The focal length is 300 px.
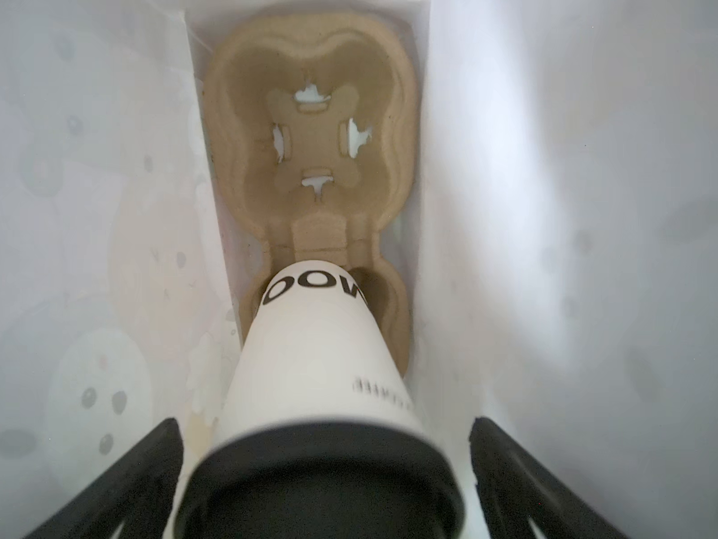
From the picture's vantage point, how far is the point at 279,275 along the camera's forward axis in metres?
0.164

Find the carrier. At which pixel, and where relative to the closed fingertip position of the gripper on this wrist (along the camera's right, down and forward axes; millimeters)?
(310,140), offset (-20, -121, 83)

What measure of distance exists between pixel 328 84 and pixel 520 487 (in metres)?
0.176

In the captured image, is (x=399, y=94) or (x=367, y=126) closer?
(x=399, y=94)

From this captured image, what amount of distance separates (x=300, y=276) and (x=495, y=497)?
0.103m

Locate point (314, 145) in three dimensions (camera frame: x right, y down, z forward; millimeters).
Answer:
(-28, -70, 180)

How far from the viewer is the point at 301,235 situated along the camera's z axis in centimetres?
17.5

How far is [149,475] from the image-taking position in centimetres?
7.5

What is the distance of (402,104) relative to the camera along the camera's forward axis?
0.505ft

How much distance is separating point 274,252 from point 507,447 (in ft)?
0.454

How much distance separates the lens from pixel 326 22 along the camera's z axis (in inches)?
5.33

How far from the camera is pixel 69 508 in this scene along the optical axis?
0.187 feet

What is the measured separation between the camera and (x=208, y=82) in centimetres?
14.0

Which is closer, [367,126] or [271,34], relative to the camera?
[271,34]

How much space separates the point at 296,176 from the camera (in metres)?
0.181

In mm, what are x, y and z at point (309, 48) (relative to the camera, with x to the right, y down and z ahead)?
(-24, -98, 140)

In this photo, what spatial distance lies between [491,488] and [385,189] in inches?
5.13

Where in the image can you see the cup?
(314, 354)
